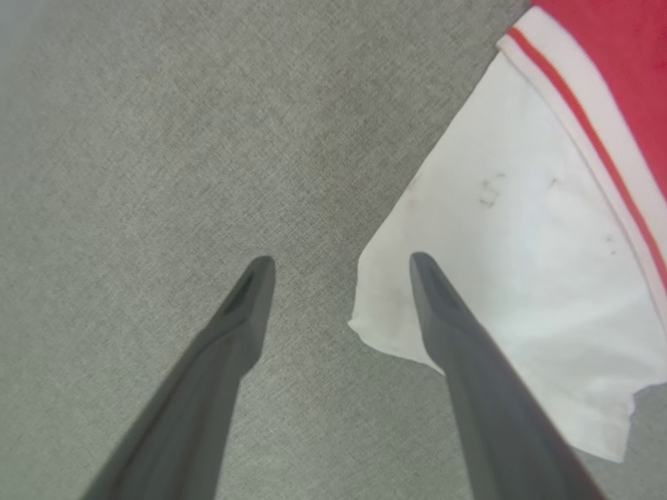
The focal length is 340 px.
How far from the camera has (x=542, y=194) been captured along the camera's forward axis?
0.13 metres

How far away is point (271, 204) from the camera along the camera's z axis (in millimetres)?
156

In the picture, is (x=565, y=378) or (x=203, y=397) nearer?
(x=203, y=397)

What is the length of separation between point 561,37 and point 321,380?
17.5cm

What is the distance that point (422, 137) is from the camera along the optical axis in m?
0.14

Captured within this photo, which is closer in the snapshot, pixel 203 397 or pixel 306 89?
pixel 203 397

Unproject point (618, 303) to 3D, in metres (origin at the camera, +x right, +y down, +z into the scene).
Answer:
(0.118, 0.023, 0.130)

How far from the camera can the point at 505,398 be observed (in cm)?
6.0

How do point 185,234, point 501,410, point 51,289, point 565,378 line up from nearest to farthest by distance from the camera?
point 501,410
point 565,378
point 185,234
point 51,289

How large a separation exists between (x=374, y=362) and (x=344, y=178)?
8.6 centimetres

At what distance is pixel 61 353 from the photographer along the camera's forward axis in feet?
0.67

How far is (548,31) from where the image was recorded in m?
0.12

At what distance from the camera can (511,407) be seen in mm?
59

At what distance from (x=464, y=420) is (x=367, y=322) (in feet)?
0.29

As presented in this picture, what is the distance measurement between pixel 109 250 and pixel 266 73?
12.1 centimetres

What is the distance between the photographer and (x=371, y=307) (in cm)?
15.4

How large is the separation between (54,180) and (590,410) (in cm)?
28.9

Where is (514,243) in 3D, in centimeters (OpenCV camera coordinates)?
(7.5, -0.3, 13.5)

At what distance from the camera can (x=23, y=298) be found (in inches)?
8.06

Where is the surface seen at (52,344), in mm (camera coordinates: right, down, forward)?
(-162, 55, 204)

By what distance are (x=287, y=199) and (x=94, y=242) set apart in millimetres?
110

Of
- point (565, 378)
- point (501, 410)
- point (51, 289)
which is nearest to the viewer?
point (501, 410)
